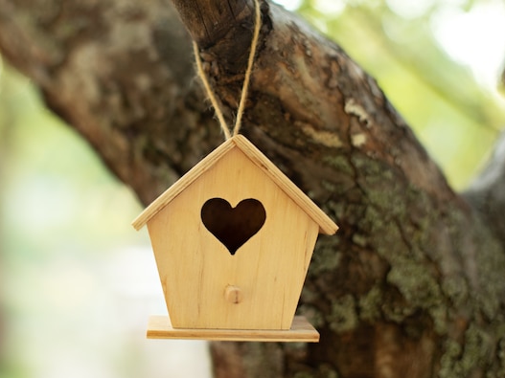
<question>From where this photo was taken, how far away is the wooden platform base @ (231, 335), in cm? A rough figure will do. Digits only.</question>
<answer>47</answer>
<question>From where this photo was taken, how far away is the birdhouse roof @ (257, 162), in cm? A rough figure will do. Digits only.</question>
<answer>47</answer>
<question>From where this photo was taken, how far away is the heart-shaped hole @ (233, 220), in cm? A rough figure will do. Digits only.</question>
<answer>53</answer>
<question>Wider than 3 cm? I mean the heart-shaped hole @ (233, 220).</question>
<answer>Yes</answer>
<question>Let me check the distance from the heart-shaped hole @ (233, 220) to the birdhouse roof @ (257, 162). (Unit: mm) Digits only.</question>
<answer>74</answer>
